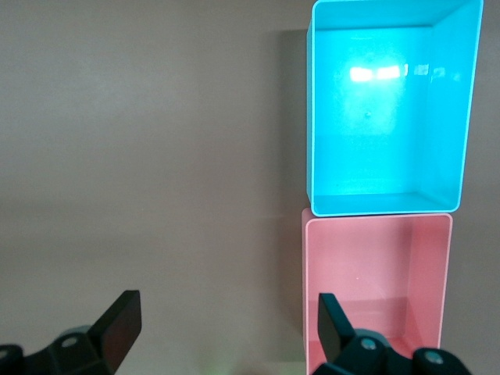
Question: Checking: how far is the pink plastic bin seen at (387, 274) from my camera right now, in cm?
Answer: From the lens, the pink plastic bin seen at (387, 274) is about 61.5 cm away.

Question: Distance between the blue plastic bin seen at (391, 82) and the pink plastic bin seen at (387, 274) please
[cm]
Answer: A string stretched from the blue plastic bin seen at (391, 82) to the pink plastic bin seen at (387, 274) would measure 37.5 cm.

